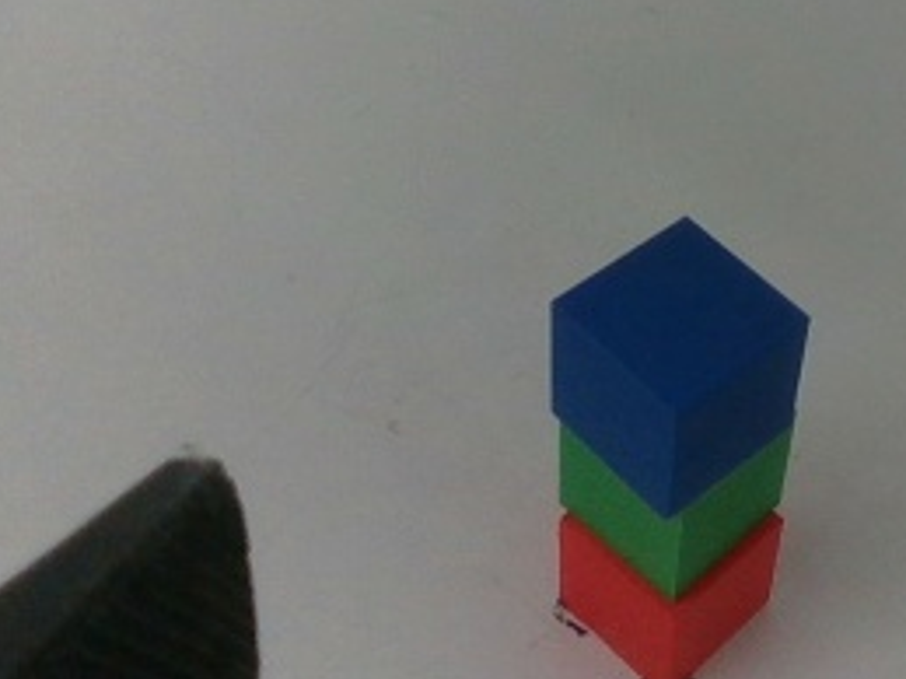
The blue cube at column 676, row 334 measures seven centimetres across.
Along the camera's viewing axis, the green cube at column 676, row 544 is forty-four centimetres out.
